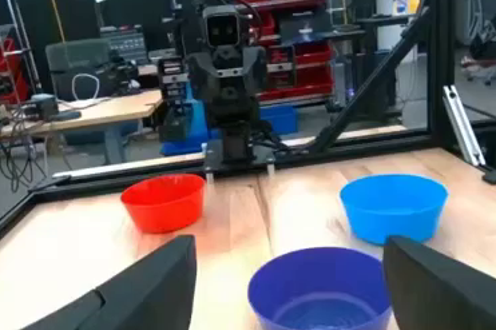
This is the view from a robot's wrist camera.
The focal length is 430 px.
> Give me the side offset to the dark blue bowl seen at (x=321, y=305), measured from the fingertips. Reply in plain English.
I'd say 5.0 centimeters right.
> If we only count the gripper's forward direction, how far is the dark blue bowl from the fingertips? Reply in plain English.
23.5 centimeters ahead.
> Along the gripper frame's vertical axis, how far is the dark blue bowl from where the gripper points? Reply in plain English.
Nudge it 18.3 centimeters down.
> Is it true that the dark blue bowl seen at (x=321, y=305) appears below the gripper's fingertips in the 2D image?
Yes.
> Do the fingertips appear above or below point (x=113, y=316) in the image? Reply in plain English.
The fingertips appear above point (x=113, y=316) in the image.
